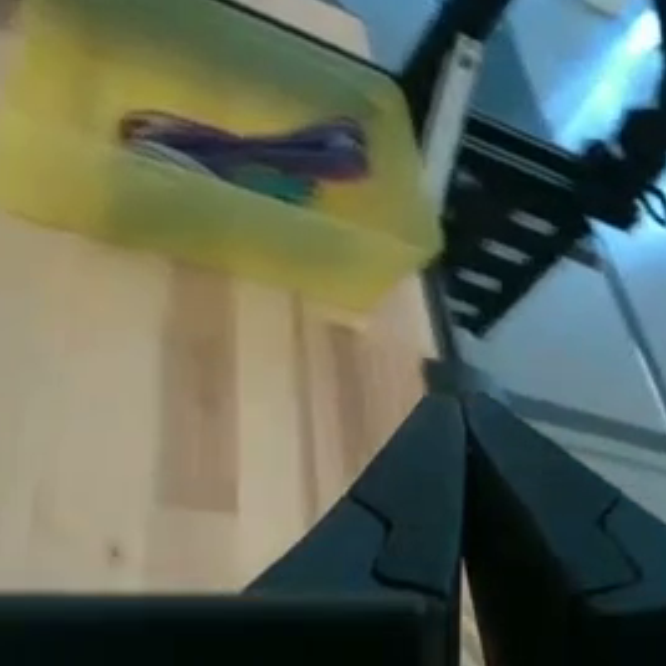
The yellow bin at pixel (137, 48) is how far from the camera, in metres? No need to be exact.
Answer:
Close to 0.54m.
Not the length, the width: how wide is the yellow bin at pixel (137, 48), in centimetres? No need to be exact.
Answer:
About 26cm.
